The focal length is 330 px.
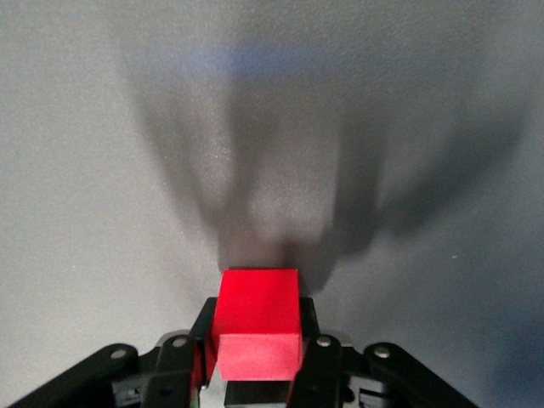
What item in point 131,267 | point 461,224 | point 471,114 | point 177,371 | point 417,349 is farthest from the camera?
point 417,349

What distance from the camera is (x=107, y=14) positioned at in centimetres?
10.2

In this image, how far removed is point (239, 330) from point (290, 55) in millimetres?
101

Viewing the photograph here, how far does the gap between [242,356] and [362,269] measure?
0.068 m

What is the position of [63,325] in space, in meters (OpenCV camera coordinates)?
(-0.121, 0.069, 0.187)

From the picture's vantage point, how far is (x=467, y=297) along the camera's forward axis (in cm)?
16.6

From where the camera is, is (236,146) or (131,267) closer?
(236,146)

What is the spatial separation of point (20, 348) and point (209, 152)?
0.184 metres

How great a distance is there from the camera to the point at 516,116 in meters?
0.115

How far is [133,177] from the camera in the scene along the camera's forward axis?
0.134 meters

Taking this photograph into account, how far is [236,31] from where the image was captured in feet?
0.340

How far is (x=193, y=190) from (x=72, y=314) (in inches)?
4.43

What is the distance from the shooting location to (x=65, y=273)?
6.47 inches

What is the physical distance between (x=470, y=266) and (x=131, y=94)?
6.42 inches

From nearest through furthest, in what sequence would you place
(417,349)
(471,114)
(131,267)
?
(471,114) < (131,267) < (417,349)

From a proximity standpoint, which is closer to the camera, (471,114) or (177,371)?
(177,371)

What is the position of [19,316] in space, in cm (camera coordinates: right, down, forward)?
(-14.3, 6.3, 18.3)

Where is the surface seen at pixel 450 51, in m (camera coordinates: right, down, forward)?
(0.057, -0.049, 0.105)

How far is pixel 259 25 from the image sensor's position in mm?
102

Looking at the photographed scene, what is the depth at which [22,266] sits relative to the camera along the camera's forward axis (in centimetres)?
16.2

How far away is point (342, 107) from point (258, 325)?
8.8 centimetres

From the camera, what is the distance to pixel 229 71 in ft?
0.363

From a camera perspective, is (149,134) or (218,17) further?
(149,134)
